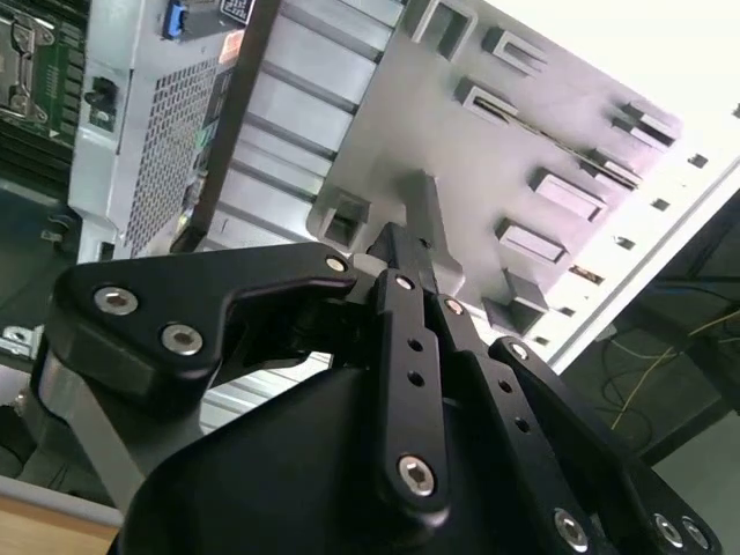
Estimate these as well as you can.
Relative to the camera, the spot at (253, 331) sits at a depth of 0.103 metres.
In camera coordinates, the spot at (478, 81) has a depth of 0.315 metres.
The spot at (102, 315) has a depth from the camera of 0.070 metres.
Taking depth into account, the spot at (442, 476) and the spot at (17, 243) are 0.356 metres apart.
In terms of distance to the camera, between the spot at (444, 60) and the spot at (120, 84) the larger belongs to the spot at (444, 60).
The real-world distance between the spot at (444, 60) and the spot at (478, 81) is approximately 0.027 metres.
